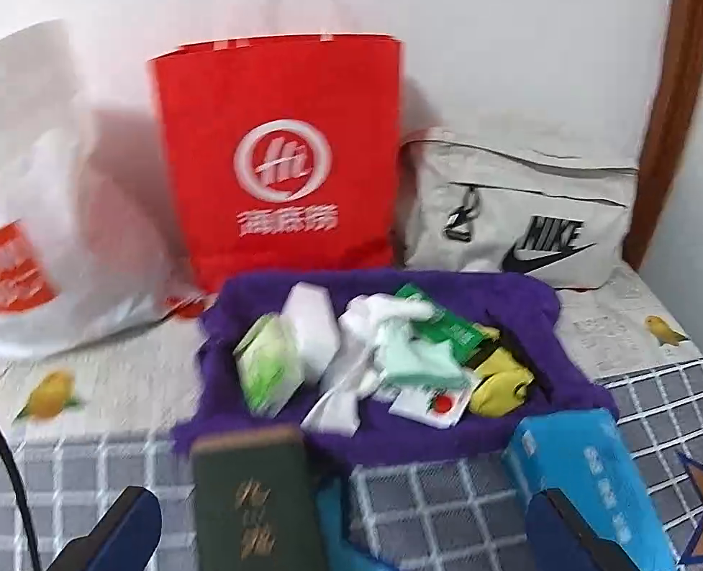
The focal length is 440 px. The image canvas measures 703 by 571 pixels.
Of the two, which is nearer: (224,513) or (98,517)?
(224,513)

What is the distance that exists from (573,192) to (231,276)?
0.412m

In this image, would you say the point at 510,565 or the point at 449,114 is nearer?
the point at 510,565

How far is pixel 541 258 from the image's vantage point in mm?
492

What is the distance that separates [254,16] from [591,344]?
21.15 inches

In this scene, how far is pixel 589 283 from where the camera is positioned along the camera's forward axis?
0.541 m

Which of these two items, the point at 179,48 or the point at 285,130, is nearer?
the point at 285,130

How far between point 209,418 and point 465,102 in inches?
19.85

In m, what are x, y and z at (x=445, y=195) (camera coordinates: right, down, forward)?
(0.102, -0.102, 0.477)

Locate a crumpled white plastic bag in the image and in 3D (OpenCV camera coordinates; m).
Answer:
(6,183), at (-0.273, -0.098, 0.272)

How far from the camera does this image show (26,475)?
0.272 meters

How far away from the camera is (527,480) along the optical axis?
0.288m

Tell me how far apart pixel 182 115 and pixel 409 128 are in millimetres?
306

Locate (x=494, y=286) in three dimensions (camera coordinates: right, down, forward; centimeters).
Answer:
(16.1, -0.2, 48.2)

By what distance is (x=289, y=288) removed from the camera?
461 millimetres

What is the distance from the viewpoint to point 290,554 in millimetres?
213

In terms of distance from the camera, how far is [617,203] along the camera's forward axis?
505mm

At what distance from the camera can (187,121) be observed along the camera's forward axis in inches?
14.51
